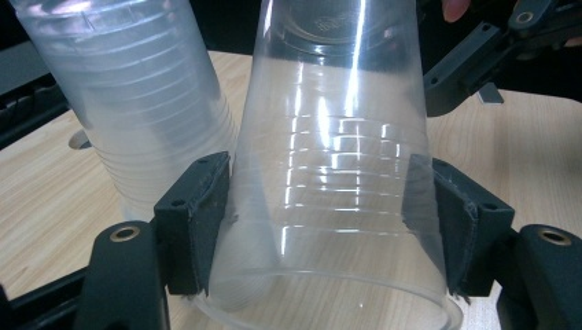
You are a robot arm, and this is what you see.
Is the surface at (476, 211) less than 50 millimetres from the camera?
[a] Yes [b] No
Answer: b
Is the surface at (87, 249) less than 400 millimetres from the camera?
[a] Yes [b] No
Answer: a
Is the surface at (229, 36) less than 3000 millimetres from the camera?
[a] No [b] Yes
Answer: b
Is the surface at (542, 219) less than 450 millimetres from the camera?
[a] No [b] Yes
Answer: b
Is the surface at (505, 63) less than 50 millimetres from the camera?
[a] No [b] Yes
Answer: a
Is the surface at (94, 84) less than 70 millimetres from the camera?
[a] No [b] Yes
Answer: a
